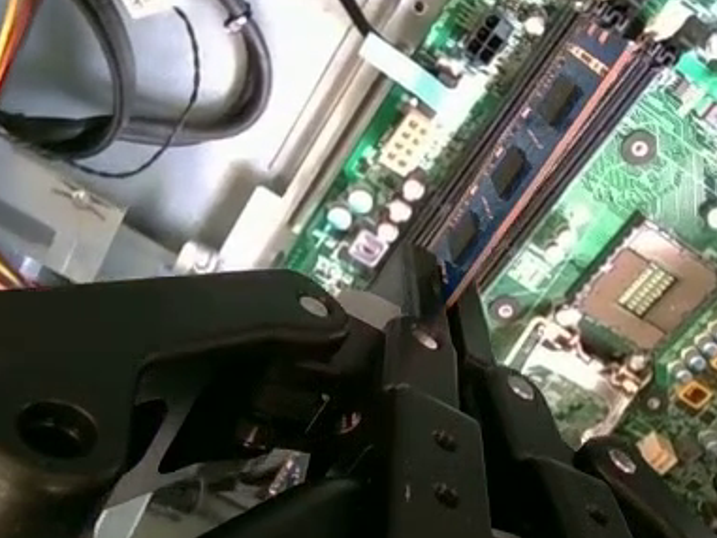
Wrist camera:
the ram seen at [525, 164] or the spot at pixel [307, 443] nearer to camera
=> The spot at pixel [307, 443].
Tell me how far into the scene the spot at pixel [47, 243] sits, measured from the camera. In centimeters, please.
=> ~23.5 cm.
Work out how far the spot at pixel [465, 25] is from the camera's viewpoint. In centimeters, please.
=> ~23.7 cm.
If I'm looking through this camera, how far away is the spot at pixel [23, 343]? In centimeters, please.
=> ~7.7 cm.
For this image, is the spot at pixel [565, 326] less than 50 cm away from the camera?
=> Yes.
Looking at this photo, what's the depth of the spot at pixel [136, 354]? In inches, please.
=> ~3.3 in.
